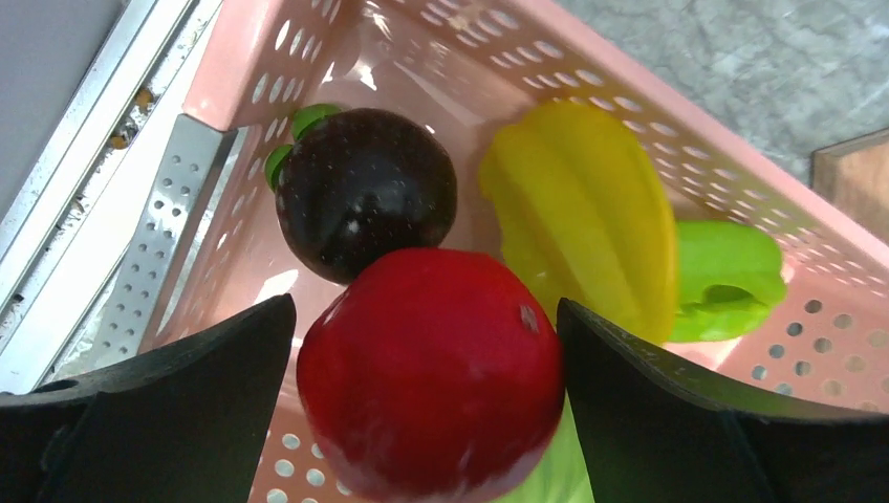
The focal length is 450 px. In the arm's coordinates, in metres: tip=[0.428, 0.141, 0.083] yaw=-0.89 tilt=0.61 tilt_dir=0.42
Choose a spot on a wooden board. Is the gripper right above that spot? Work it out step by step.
Wooden board: at (850, 165)
Where the gripper would land: (424, 307)
Offset right in the image ≈ 0.216 m
Offset up in the image ≈ 0.038 m
Image right, in the arm's axes = (cos(yaw), sin(yaw)) = (cos(-0.89), sin(-0.89)) = (0.629, -0.777)
Image up, in the arm's axes = (-sin(yaw), cos(yaw)) = (0.777, 0.629)
Move = offset right × image right + offset up × image up = 0.216 × (0.629, -0.777) + 0.038 × (0.777, 0.629) = (0.165, -0.144) m
Goal = tip + move = (0.428, 0.141) + (0.165, -0.144) = (0.593, -0.003) m
Distance to move = √(0.165² + (-0.144)²) = 0.219 m
Lined up (within 0.02 m)? 0.219 ≥ 0.02, so no
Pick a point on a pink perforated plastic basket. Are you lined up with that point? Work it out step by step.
Pink perforated plastic basket: at (452, 62)
Where the gripper would land: (424, 307)
Offset right in the image ≈ 0.020 m
Offset up in the image ≈ 0.082 m
Image right, in the arm's axes = (cos(yaw), sin(yaw)) = (cos(-0.89), sin(-0.89)) = (0.629, -0.777)
Image up, in the arm's axes = (-sin(yaw), cos(yaw)) = (0.777, 0.629)
Move = offset right × image right + offset up × image up = 0.020 × (0.629, -0.777) + 0.082 × (0.777, 0.629) = (0.076, 0.036) m
Goal = tip + move = (0.428, 0.141) + (0.076, 0.036) = (0.504, 0.177) m
Distance to move = √(0.076² + 0.036²) = 0.084 m
Lined up (within 0.02 m)? 0.084 ≥ 0.02, so no
